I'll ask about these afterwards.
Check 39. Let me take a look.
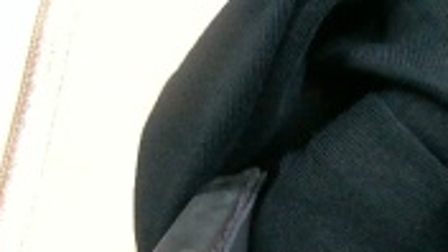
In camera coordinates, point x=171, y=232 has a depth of 84 mm.
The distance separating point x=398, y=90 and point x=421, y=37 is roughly 9 mm.
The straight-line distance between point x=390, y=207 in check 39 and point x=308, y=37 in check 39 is 29 mm.
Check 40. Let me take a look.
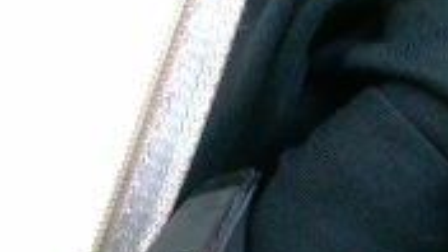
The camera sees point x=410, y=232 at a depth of 75 mm.
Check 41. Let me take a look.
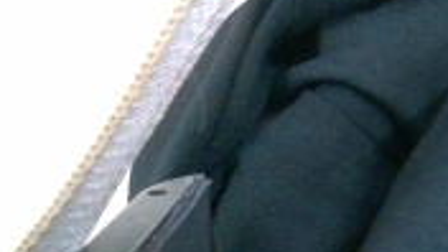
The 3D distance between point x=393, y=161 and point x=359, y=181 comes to 8 mm.
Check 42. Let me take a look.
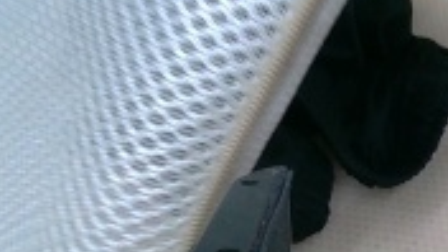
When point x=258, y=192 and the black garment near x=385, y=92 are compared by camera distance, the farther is the black garment near x=385, y=92.
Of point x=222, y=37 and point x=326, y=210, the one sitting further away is point x=326, y=210.
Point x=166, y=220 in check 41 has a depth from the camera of 85 mm.
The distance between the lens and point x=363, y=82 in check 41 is 99 mm.
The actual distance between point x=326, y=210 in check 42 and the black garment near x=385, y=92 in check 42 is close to 55 mm.
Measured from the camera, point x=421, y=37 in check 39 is 81 mm away.
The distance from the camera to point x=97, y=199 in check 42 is 162 mm.
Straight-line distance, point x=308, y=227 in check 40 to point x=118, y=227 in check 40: 31 mm.
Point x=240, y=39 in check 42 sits 141 mm from the camera.
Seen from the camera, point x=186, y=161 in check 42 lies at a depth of 147 mm.
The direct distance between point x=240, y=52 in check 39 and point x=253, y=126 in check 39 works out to 13 mm.
